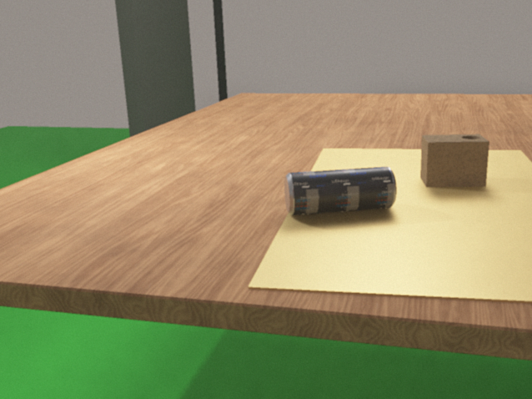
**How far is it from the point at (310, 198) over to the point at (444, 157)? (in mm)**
around 229 mm

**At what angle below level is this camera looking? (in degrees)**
around 17 degrees

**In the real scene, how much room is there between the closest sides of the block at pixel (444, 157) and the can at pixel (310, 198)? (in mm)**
around 92 mm

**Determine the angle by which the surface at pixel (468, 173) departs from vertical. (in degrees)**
around 0 degrees

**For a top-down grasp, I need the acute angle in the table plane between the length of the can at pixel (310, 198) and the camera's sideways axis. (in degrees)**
around 6 degrees

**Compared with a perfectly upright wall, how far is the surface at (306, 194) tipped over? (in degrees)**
around 14 degrees

